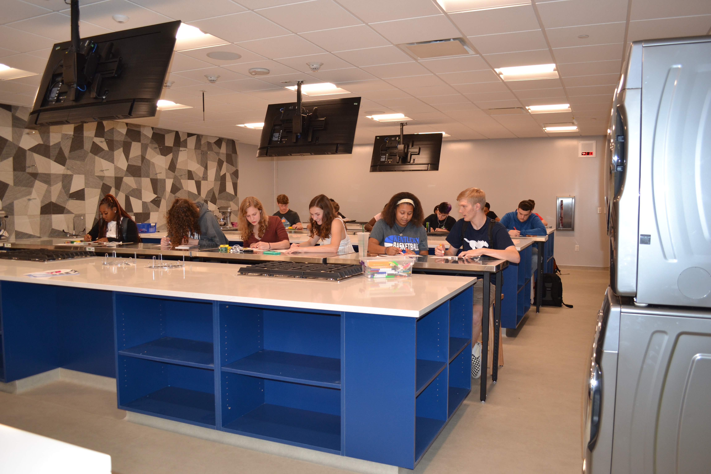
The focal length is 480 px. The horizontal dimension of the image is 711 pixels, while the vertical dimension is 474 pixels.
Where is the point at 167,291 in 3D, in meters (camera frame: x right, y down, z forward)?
(-1.01, 0.29, 2.54)

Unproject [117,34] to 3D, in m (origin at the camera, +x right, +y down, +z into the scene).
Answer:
(-1.64, -1.40, 3.28)

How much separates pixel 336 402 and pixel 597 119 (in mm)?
7260

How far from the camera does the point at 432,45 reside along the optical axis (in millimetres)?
4391

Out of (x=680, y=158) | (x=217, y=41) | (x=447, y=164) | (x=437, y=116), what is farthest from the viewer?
(x=447, y=164)

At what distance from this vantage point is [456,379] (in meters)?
3.24

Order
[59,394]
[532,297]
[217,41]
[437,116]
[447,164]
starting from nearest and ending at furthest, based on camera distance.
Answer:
[59,394] < [217,41] < [532,297] < [437,116] < [447,164]

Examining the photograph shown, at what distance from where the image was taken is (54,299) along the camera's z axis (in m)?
3.73

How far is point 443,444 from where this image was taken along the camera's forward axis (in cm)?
268

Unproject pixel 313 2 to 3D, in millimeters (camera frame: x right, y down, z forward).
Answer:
(-309, -1729, 3502)

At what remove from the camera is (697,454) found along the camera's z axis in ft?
3.65

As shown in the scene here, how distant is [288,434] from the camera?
2.52 m

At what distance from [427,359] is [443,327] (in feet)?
0.76

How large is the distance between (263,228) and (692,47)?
4.34 metres

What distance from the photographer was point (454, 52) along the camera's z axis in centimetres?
458

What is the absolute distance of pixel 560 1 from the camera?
340 cm

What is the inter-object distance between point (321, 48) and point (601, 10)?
7.75 feet

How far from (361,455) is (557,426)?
138 cm

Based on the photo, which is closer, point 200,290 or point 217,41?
point 200,290

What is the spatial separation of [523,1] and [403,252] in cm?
209

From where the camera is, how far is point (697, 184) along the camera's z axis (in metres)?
1.09

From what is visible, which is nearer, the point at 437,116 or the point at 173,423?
the point at 173,423

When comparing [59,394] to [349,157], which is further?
[349,157]
